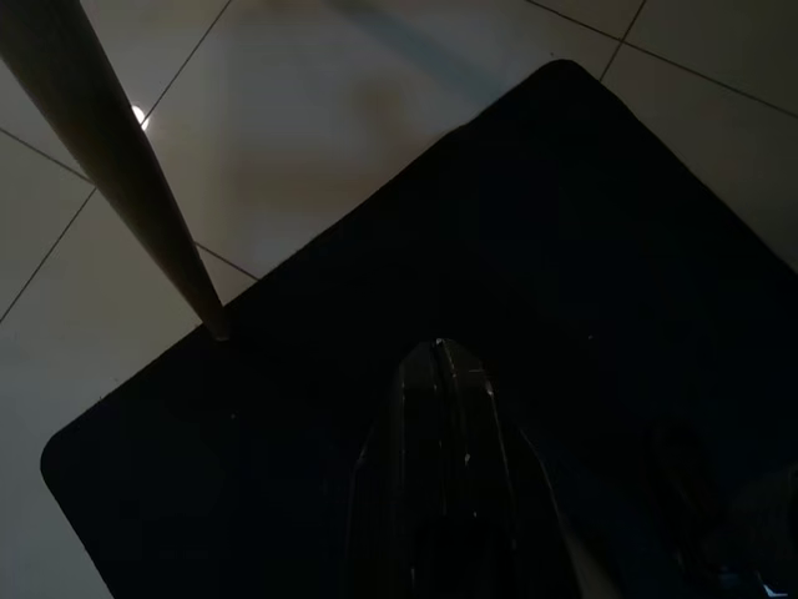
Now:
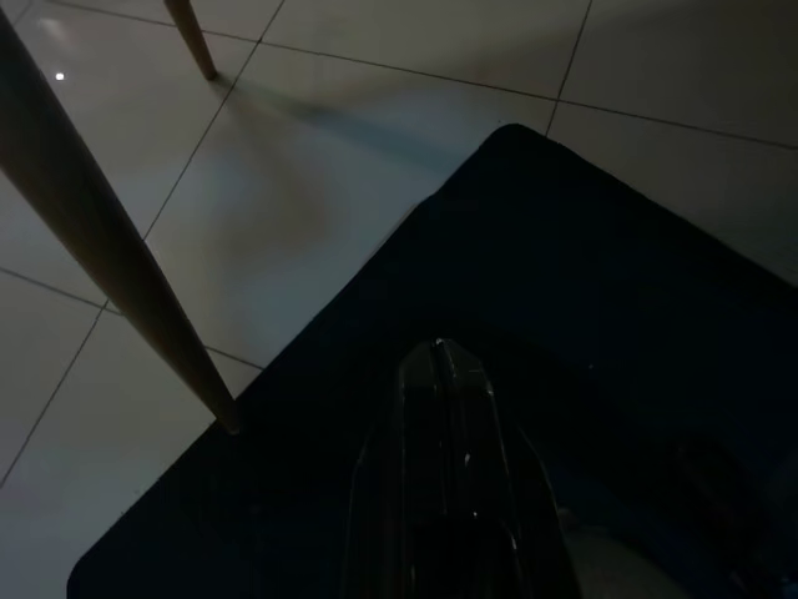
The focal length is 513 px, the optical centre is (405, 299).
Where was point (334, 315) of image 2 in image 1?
[339, 236]
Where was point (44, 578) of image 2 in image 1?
[19, 445]
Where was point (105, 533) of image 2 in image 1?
[81, 414]
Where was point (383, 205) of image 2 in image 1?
[409, 126]
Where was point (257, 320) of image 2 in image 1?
[258, 227]
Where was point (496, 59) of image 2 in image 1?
out of view
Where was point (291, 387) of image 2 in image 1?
[283, 303]
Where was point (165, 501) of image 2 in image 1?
[143, 393]
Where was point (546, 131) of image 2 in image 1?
[602, 75]
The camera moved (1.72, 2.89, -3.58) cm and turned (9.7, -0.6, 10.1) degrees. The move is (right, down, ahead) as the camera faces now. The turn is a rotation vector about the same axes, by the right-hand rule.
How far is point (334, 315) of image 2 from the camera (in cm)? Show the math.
Same point in image 1: (339, 236)
Lens distortion: small
With the camera's turn undone = (339, 236) rotated by (-9.7, 0.6, -10.1) degrees = (342, 335)
Shift in y = 335 - 315 = 20 px
Pixels from centre = 335 - 299 = 36 px
Depth = (focal length × move down - pixels from centre × move ahead) / shift = (513 × 2.89 - 36 × (-3.58)) / 20 = (1482.57 - (-128.88)) / 20 = 1611.45 / 20 = 80.6 cm
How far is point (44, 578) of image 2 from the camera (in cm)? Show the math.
Same point in image 1: (19, 445)
Lens distortion: small
With the camera's turn undone = (19, 445) rotated by (-9.7, 0.6, -10.1) degrees = (39, 615)
Shift in y = 615 - 578 = 37 px
Pixels from centre = 615 - 299 = 316 px
Depth = (focal length × move down - pixels from centre × move ahead) / shift = (513 × 2.89 - 316 × (-3.58)) / 37 = (1482.57 - (-1131.28)) / 37 = 2613.85 / 37 = 70.6 cm
